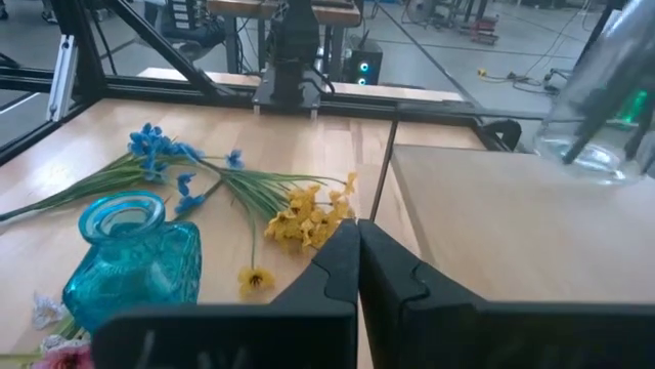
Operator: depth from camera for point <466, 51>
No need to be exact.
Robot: 4.30 metres
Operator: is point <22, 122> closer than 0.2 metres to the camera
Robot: No
